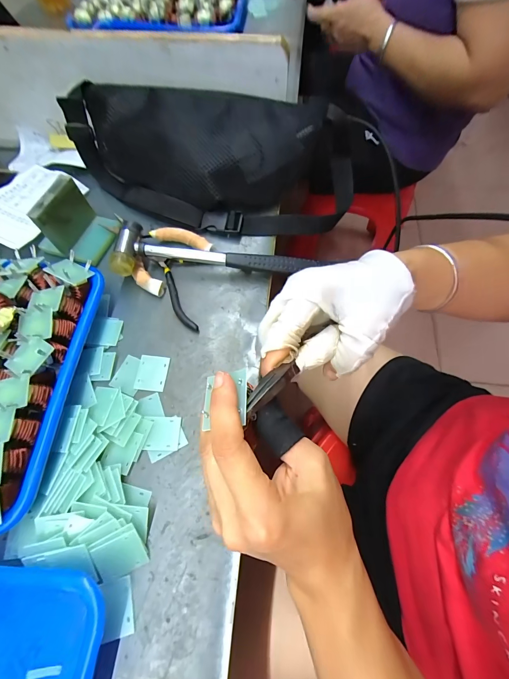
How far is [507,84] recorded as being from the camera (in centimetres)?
46.6

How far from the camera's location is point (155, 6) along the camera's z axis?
59.1 cm

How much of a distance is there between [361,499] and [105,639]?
308 mm

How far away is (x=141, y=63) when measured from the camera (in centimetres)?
35.1

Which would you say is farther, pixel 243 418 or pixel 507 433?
pixel 507 433

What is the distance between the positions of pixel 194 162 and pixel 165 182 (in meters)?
0.043

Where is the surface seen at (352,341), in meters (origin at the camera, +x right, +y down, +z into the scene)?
(0.064, 0.001, 0.192)

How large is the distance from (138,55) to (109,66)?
0.042 m

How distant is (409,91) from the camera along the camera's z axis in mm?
549

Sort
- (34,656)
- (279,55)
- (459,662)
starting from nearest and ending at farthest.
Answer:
(34,656)
(459,662)
(279,55)

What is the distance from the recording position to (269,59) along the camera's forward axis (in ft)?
1.105

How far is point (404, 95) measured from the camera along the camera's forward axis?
0.555m

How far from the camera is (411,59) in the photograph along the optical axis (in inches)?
20.18

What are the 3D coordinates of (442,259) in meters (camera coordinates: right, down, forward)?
(0.150, -0.064, 0.237)

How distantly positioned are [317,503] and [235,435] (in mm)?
59

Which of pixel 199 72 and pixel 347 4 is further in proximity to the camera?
pixel 347 4

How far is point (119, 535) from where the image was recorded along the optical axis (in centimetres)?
22.6

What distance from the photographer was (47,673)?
0.667ft

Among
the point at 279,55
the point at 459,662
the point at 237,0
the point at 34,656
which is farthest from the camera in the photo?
the point at 237,0

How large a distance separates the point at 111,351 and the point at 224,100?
32.4cm

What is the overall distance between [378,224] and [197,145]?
69.6 cm

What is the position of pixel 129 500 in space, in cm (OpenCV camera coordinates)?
(-10.4, 13.4, 24.7)

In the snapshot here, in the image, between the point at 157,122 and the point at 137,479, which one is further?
the point at 157,122
